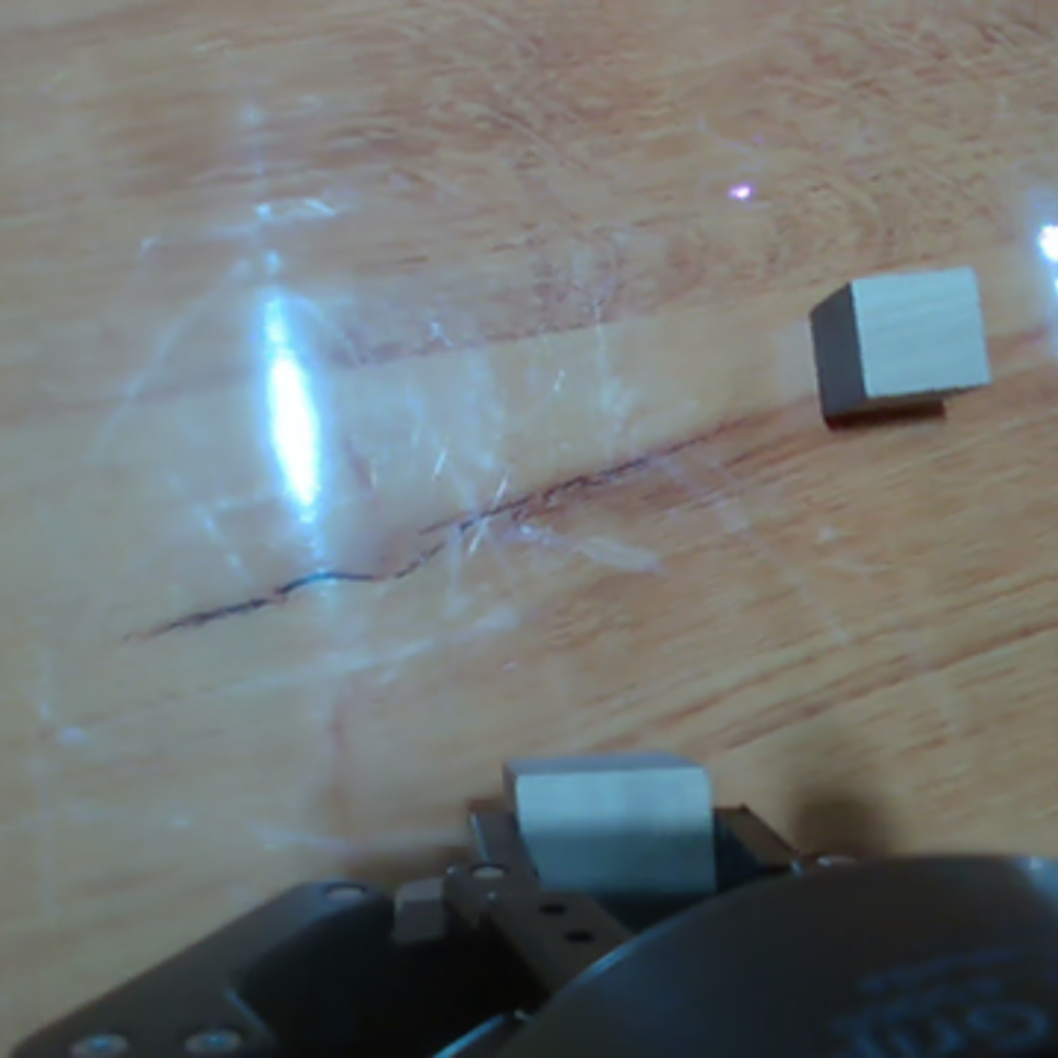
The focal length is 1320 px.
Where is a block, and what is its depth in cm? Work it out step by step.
Pixel: (897, 333)
Edge pixels: (890, 278), (908, 406)
Span in pixels = sqrt((908 - 890)**2 + (406 - 278)**2) = 129 px
Physical span ~ 3.1 cm
Depth = focal length * physical span / span in pixels = 1320 * 3.1 / 129 = 31.7 cm
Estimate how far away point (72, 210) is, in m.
0.344
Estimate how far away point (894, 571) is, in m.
0.346
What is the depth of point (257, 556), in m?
0.341
